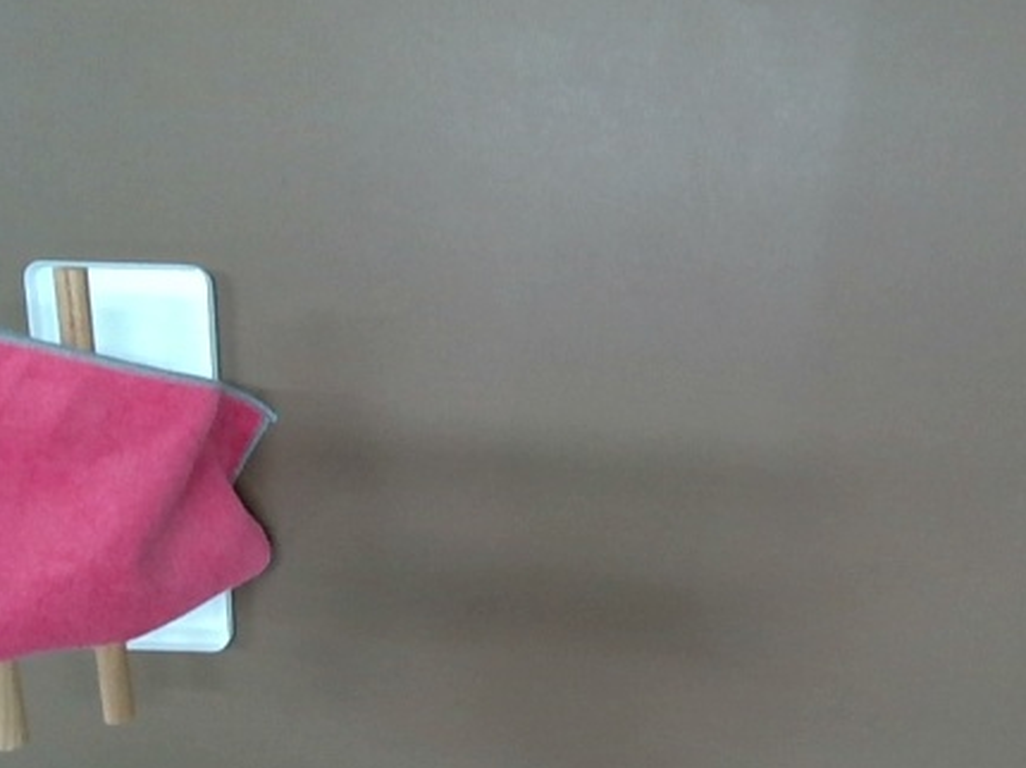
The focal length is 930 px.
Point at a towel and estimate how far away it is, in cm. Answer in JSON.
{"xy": [41, 499], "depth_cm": 44.4}
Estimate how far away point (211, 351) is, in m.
0.543
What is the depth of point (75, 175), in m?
0.525
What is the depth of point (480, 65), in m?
0.513
